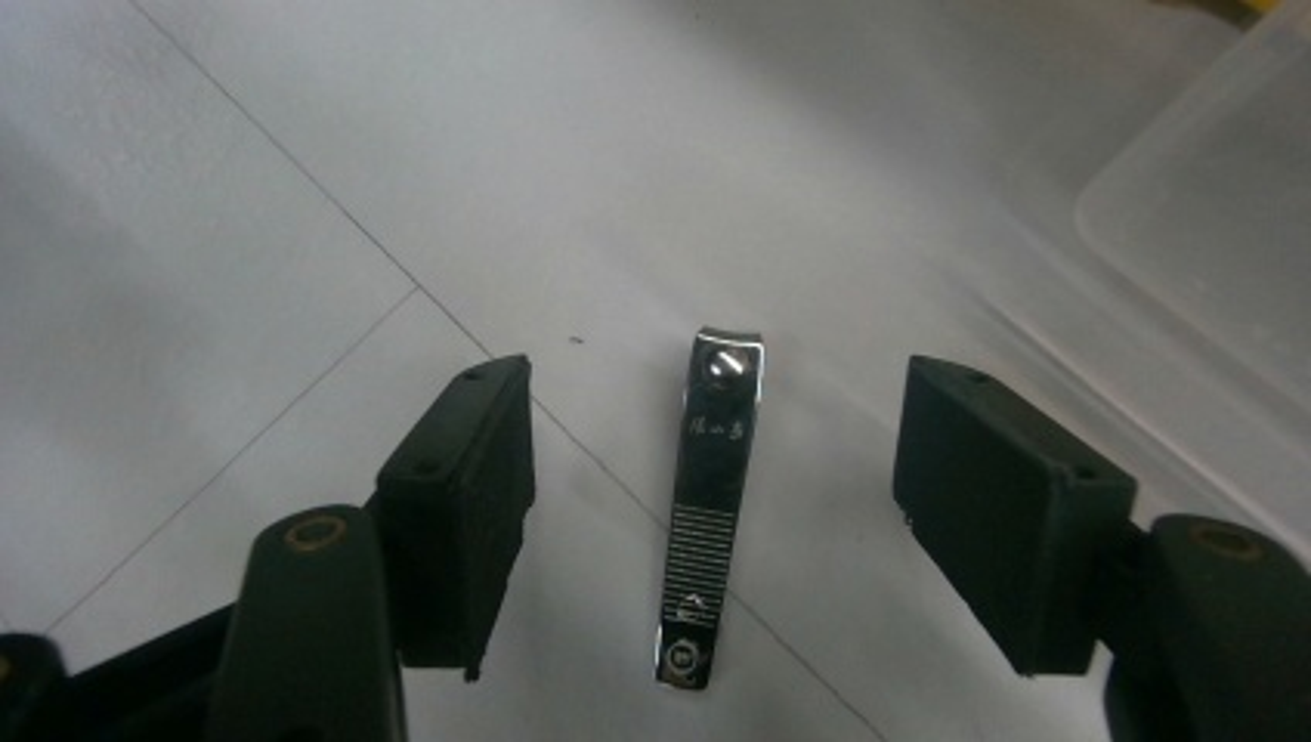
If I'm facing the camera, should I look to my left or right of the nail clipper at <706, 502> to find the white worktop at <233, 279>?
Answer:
Right
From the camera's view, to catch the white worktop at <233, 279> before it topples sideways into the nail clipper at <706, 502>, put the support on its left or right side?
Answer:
Right
